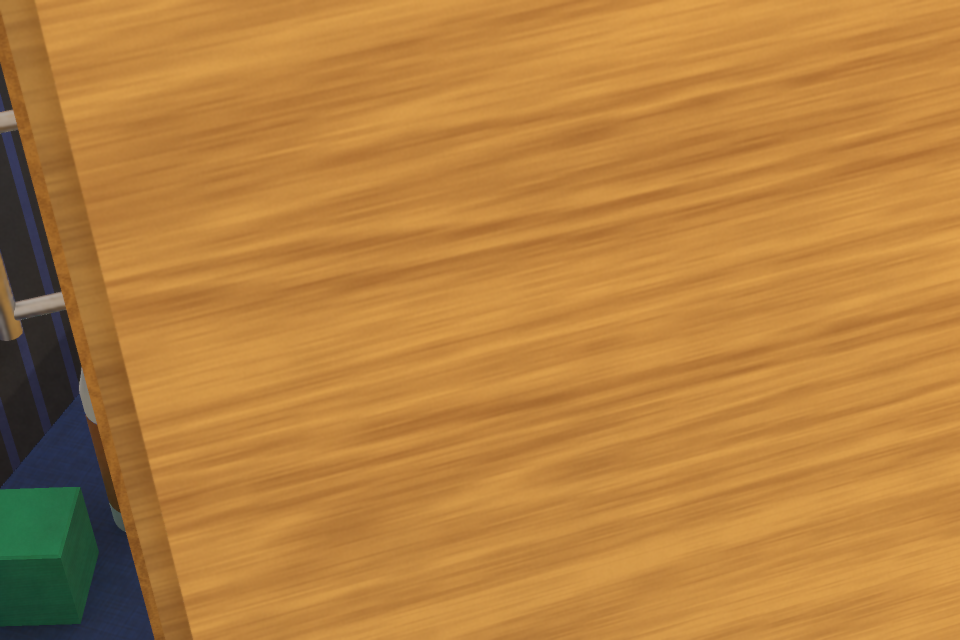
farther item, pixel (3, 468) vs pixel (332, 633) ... pixel (3, 468)
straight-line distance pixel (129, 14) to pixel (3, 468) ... 37.1in
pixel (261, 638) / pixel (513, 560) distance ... 2.4in
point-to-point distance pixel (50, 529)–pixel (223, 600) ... 22.4in
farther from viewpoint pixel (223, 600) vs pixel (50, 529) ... pixel (50, 529)
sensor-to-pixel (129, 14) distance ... 12.4in
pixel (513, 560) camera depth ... 16.7in
